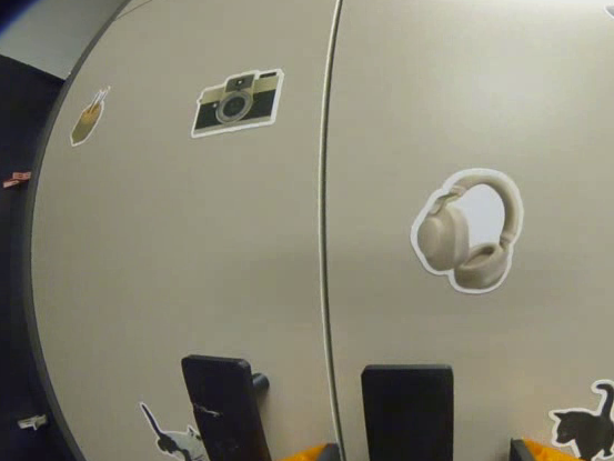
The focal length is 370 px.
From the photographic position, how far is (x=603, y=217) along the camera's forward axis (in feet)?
0.347

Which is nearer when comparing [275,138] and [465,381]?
[465,381]

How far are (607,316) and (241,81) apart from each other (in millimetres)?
213

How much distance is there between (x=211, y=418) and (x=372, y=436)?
65 mm

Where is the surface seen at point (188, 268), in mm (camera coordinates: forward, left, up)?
(167, 59, -18)

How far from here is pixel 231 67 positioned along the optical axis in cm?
17.5

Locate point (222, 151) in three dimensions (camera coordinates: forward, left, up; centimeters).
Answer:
(16.7, 4.3, 4.4)

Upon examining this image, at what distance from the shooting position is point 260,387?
143 millimetres

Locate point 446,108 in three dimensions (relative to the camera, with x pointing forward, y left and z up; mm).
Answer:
(134, -54, 60)

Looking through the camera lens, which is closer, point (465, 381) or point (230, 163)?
point (465, 381)

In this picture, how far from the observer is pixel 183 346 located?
0.166 m

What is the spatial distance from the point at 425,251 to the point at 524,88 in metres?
0.094

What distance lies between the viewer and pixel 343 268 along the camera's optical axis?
0.140m

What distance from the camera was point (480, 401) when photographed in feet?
0.377

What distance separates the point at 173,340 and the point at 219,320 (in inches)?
1.37

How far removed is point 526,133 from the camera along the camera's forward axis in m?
0.121

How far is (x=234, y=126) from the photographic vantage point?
167 mm

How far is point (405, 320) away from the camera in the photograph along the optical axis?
0.425 ft

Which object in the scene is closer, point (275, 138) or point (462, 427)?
point (462, 427)

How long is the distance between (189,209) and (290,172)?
0.056m

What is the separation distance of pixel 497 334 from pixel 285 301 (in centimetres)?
8.8
